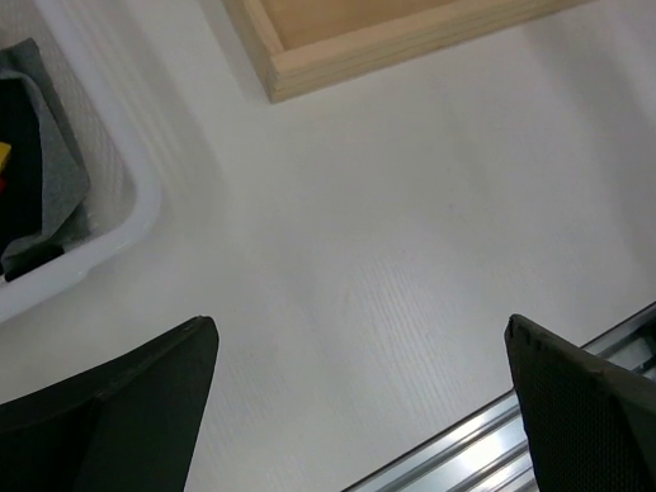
Query: Please report the distance between the lens and the spot at pixel (x=255, y=244). In cm, please.
Result: roughly 41 cm
Query: The spot at pixel (x=551, y=187) vs the spot at pixel (x=308, y=270): is the first one nearer the camera? True or false?
Result: false
Query: Which is farther from the spot the photo was taken from, the spot at pixel (x=419, y=247) or the spot at pixel (x=59, y=226)?
Result: the spot at pixel (x=419, y=247)
Query: Measure how far the spot at pixel (x=255, y=244) and the spot at pixel (x=419, y=247) are from each other. In cm, please.
Result: roughly 14 cm
Query: Now find how far the spot at pixel (x=59, y=226) is from the spot at pixel (x=166, y=350). In cm, please.
Result: roughly 27 cm
Query: Looking at this photo, what's the depth of the spot at pixel (x=166, y=350)? In cm, please.
Result: roughly 12 cm
Query: Estimate how far from the lens the spot at pixel (x=97, y=273) is. In cm, please.
Result: roughly 38 cm
